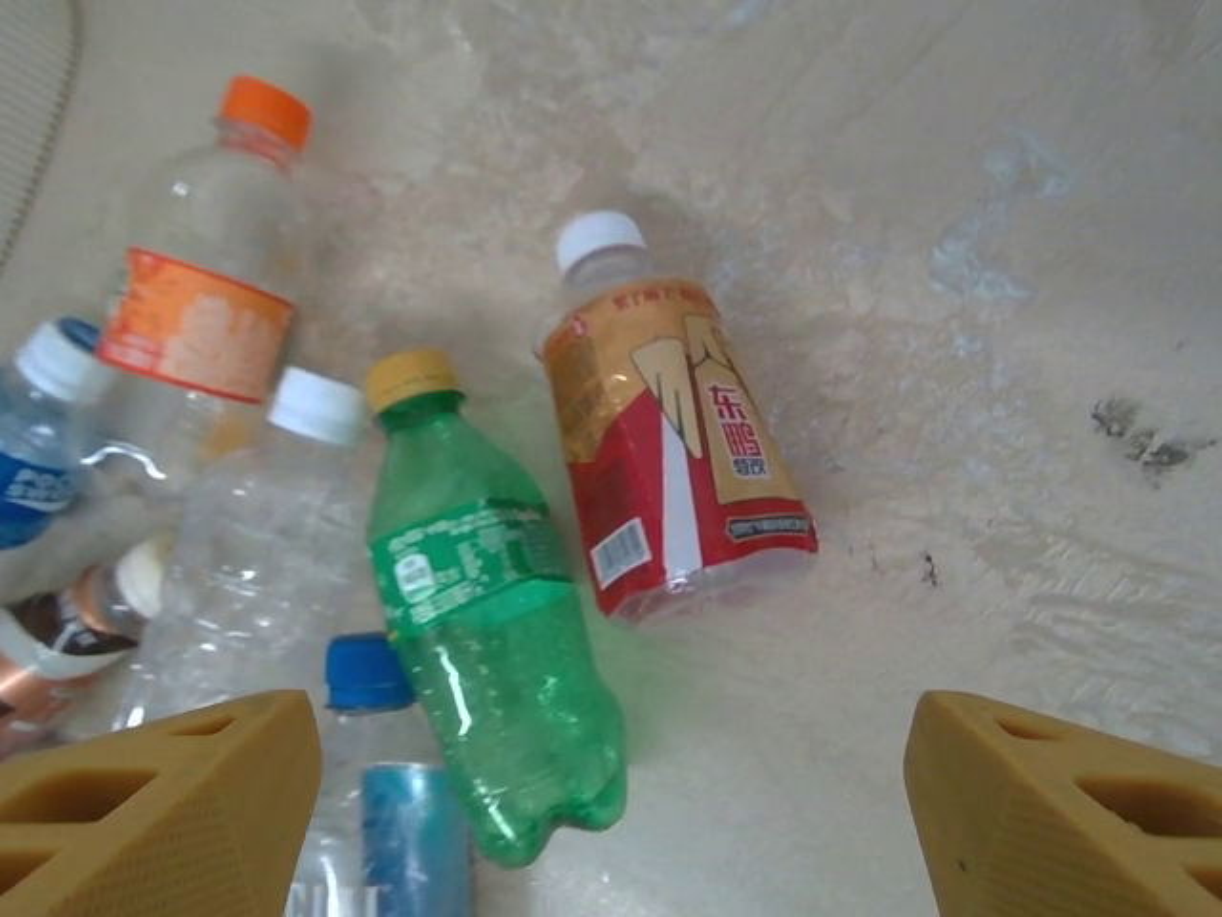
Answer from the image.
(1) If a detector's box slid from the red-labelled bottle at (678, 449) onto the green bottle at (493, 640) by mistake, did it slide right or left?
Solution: left
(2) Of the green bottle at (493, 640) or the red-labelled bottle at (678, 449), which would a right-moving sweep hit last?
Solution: the red-labelled bottle
